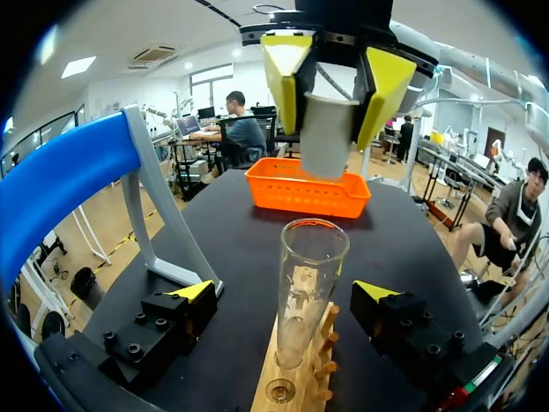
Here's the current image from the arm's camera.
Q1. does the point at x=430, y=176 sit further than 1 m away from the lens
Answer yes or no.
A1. yes

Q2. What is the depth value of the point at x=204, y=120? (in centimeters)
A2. about 505 cm

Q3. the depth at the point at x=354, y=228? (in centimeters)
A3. about 39 cm

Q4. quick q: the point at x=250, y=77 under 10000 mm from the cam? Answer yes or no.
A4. yes

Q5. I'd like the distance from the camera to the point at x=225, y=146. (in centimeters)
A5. about 136 cm

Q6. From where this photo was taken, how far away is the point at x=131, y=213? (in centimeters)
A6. about 21 cm

